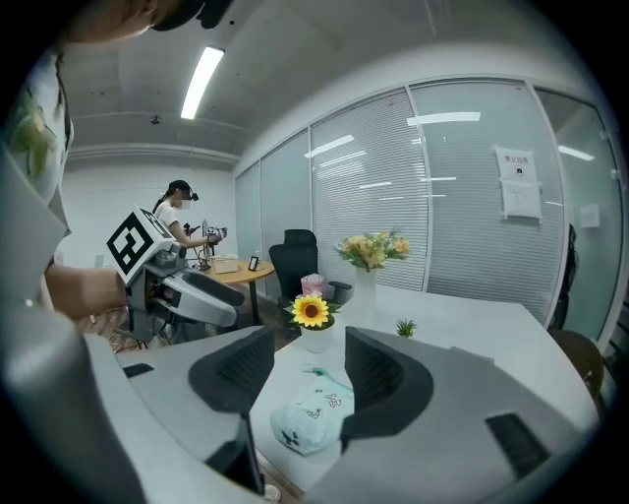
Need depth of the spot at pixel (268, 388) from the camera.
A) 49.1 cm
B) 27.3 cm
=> B) 27.3 cm
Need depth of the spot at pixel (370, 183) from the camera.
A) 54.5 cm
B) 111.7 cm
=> B) 111.7 cm
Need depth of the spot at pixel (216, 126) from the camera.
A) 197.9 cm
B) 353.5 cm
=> A) 197.9 cm
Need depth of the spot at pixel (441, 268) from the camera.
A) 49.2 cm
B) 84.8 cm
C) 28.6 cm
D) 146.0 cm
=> B) 84.8 cm
